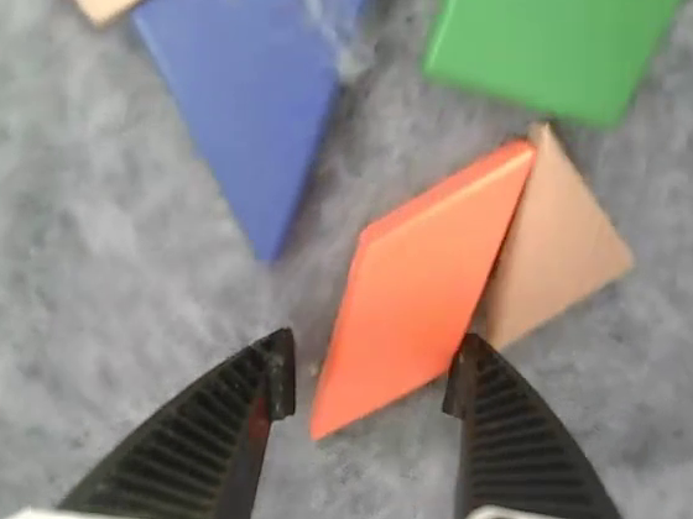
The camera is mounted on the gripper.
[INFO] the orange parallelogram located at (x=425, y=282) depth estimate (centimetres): 11.5
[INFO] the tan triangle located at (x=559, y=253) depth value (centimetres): 11.5
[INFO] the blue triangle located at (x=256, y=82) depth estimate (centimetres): 9.7
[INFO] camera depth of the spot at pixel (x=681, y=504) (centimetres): 15.9
